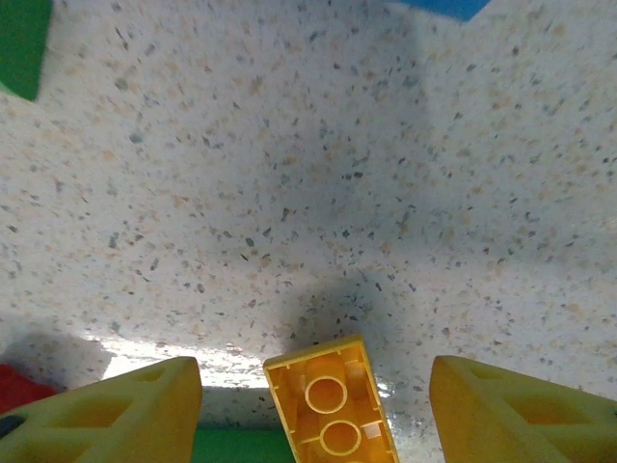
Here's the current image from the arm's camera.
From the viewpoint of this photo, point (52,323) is 13.6cm away.
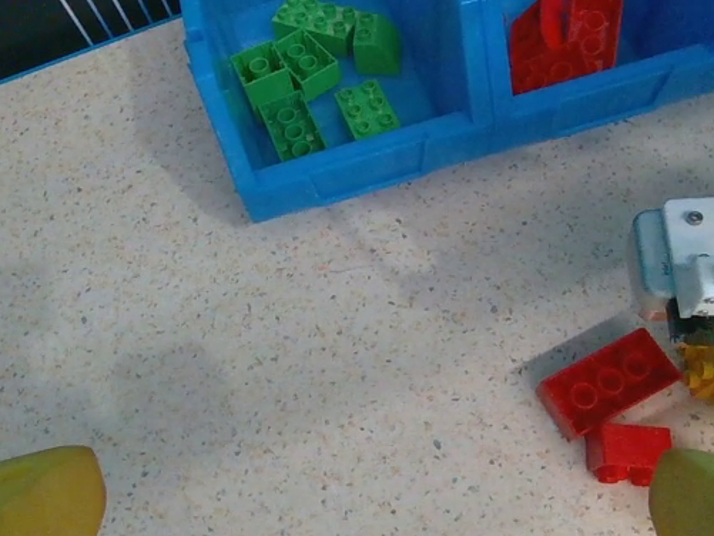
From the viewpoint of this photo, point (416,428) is 30.1cm away.
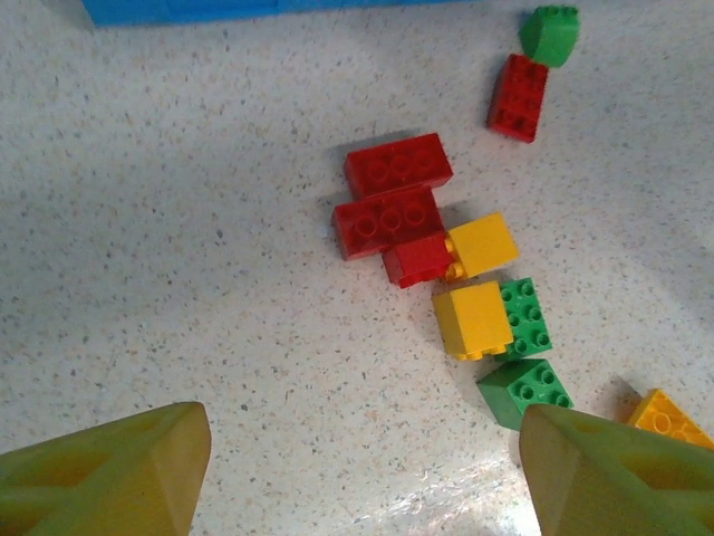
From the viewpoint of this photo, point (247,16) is 28.1cm away.
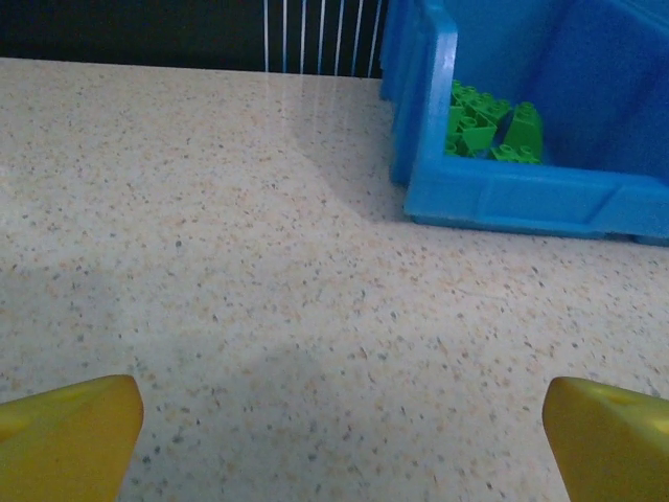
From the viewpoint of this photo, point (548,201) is 22.5cm away.
